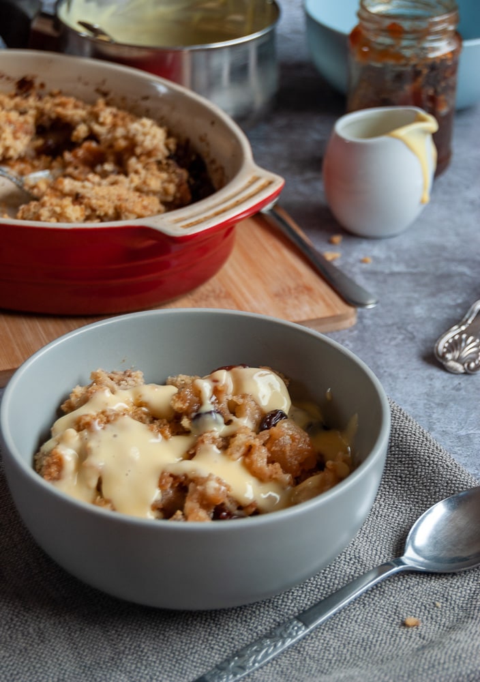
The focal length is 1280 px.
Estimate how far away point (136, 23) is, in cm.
83.3
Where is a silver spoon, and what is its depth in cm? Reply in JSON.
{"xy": [320, 262], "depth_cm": 68.5}
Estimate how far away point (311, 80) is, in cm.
93.2
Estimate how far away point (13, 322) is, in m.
0.636
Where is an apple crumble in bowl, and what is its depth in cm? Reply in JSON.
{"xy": [193, 445], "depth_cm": 50.3}
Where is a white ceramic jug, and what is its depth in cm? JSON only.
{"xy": [380, 169], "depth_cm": 69.4}
